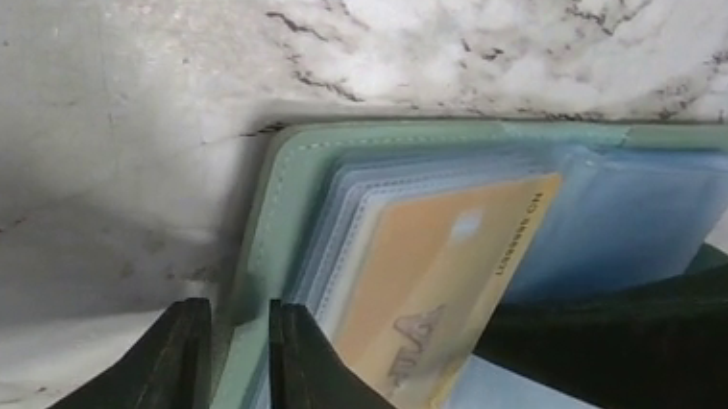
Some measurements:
If we only count the gripper's forward direction, how far is the gold card at (440, 281) from the fingertips, in centimetres? No need to be exact. 2
The gold card at (440, 281): left or right of the hand? right
